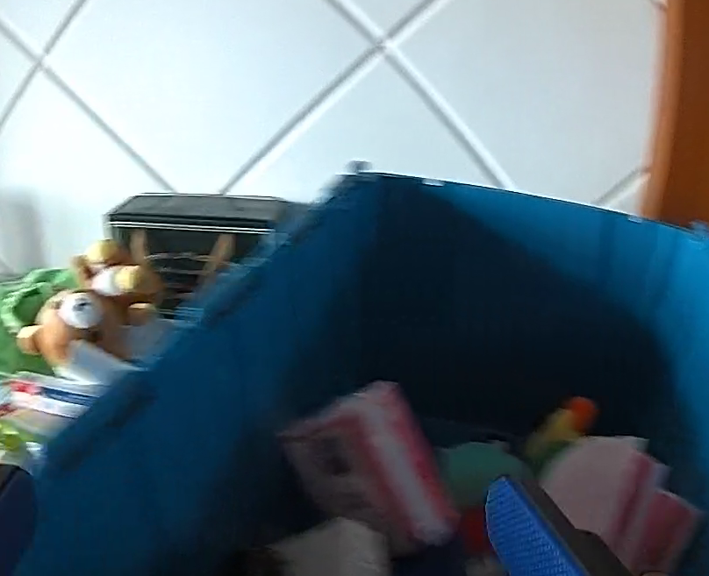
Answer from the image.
**How far apart, point to point, are the blue bin at (476,266) and the surface at (88,182)? (in cm)**
70.1

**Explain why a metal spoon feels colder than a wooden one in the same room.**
Metal conducts heat away from your hand faster than wood does.

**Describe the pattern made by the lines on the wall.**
The lines cross diagonally, forming a diamond grid.

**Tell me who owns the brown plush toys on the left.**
I can't tell from the photo who owns the plush toys.

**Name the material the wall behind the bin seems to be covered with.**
Ceramic tiles

